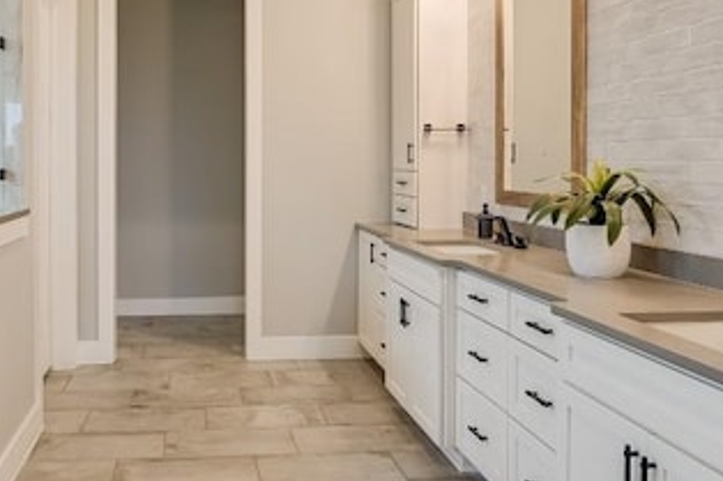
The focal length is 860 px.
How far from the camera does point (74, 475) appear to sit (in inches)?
133

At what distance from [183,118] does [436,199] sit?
116 inches

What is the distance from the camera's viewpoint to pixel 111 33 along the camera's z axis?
4.95 meters

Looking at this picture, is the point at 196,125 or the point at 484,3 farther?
the point at 196,125

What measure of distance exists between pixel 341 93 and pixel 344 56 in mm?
227

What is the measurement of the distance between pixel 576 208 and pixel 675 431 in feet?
3.80

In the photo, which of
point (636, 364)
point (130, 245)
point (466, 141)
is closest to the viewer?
point (636, 364)

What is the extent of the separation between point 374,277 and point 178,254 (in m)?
2.58

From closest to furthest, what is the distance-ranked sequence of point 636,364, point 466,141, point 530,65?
1. point 636,364
2. point 530,65
3. point 466,141

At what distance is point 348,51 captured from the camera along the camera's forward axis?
5249 mm

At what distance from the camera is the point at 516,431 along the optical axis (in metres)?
2.73

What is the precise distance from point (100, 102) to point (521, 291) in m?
3.23

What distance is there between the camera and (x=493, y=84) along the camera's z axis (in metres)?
4.28

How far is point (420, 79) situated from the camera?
4700mm

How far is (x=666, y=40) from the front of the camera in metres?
2.68

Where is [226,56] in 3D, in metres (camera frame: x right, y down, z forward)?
(-1.09, -1.49, 6.88)

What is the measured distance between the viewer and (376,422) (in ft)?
13.4

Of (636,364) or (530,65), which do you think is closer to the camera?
(636,364)

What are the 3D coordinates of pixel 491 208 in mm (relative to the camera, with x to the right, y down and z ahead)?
(646, -165, 4322)

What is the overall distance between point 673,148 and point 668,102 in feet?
0.48

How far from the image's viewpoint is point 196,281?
694cm

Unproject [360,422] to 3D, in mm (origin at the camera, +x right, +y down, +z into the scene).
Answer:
(-8, 837, 4067)

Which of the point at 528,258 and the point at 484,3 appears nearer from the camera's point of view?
the point at 528,258
